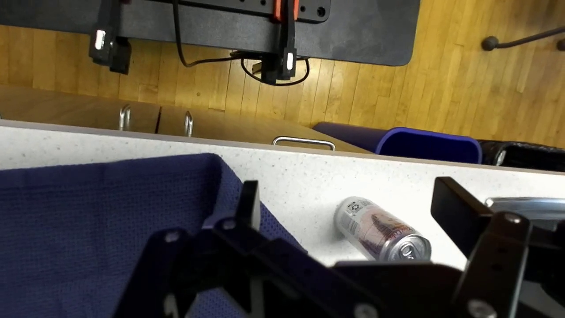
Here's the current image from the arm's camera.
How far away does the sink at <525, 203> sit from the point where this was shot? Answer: 0.506 meters or so.
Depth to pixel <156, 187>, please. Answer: Roughly 0.318 meters.
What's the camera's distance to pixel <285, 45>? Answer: Somewhere near 0.377 meters.
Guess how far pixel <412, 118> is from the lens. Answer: It's roughly 1.468 meters from the lens.
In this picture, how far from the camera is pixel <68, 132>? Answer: Roughly 0.289 meters from the viewpoint.
